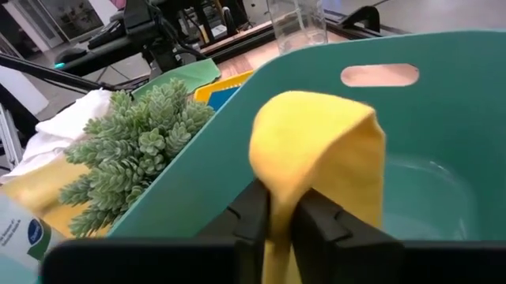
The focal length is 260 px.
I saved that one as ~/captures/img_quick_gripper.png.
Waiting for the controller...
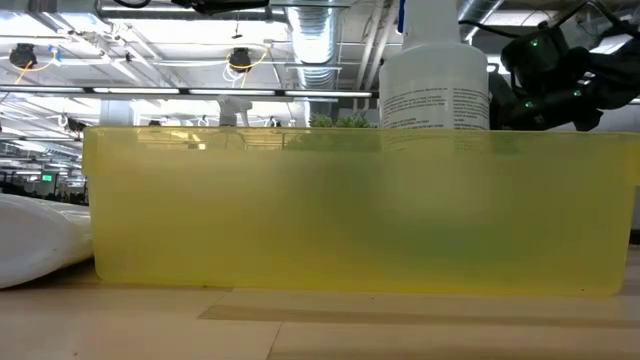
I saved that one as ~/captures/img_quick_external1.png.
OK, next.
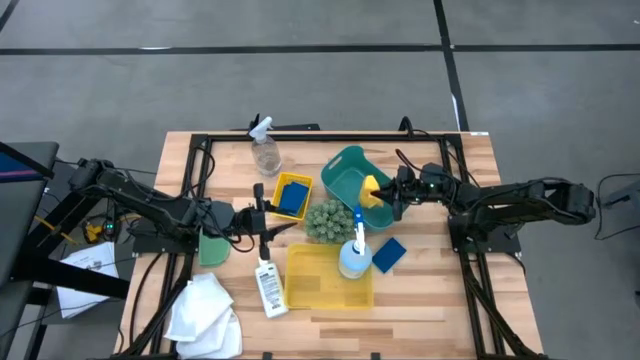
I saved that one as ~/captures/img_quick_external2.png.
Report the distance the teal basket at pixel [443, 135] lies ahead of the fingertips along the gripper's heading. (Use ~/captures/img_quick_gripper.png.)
104 millimetres
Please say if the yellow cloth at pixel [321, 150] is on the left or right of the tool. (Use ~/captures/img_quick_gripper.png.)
right
